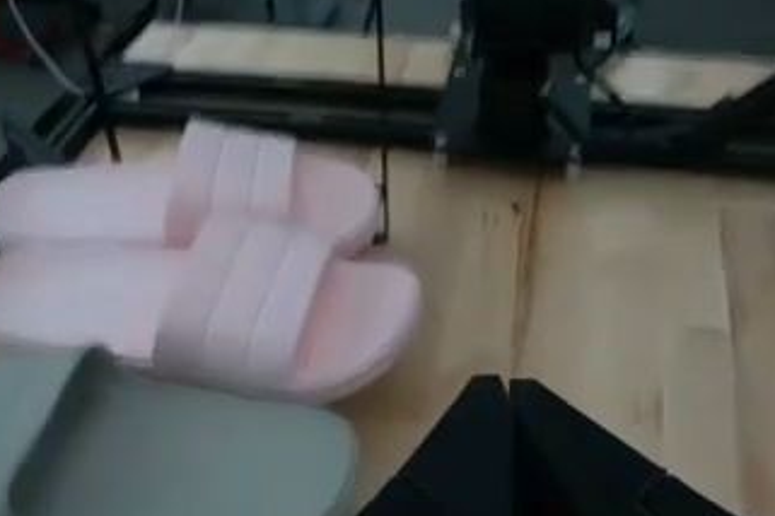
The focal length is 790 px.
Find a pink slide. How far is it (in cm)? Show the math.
Location: (252, 317)
Edge pixels: (183, 379), (214, 218)
Span in the image = √((214 − 183)² + (379 − 218)²) = 164 px
True span ≈ 9.1 cm
Distance from the camera = focal length × true span / span in the image = 790 × 9.1 / 164 = 43.8 cm
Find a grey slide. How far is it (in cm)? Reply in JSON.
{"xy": [133, 471], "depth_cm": 36.4}
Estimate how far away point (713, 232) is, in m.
0.580
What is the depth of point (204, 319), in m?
0.399
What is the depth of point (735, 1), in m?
2.565
